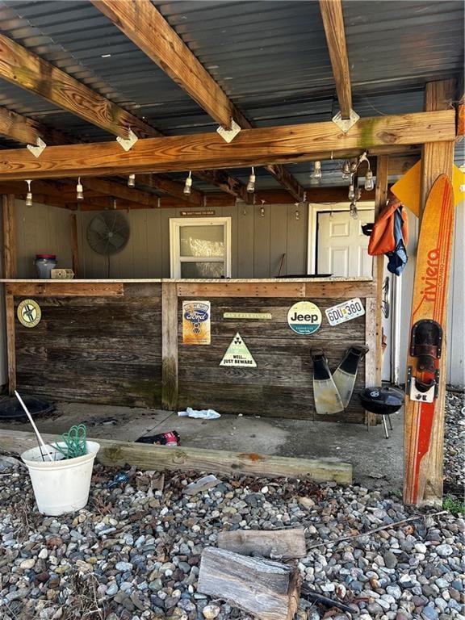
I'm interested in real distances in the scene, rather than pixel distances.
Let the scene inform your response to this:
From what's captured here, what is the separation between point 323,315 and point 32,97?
109 inches

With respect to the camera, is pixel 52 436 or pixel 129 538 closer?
pixel 129 538

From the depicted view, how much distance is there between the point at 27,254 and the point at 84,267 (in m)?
0.99

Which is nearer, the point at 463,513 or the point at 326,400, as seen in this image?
the point at 463,513

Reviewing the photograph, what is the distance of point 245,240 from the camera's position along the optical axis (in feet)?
18.9

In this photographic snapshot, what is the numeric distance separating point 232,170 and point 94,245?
8.42 ft

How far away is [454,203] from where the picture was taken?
243cm

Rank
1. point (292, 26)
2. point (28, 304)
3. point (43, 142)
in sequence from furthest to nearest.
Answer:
point (28, 304)
point (43, 142)
point (292, 26)

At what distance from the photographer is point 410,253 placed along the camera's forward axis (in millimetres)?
5297

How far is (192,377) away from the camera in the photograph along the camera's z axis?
4355mm

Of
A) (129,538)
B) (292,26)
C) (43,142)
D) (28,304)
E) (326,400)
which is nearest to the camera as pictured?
(292,26)

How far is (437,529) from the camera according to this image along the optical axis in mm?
2367

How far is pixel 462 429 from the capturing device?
401cm

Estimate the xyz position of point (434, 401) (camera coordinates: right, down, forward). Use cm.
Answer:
(116, 53, 249)

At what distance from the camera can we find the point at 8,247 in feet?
15.6

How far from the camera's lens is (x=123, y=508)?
2.62m

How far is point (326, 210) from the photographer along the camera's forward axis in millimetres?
5535

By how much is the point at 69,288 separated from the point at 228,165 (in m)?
2.48

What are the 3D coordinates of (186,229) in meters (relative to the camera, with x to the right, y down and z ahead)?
(-0.64, -1.11, 5.99)

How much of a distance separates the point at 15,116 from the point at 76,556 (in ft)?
9.12

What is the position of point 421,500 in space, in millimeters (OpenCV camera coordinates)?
(1117, 1127, 2568)

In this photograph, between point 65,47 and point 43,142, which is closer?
point 65,47

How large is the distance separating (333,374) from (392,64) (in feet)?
8.14
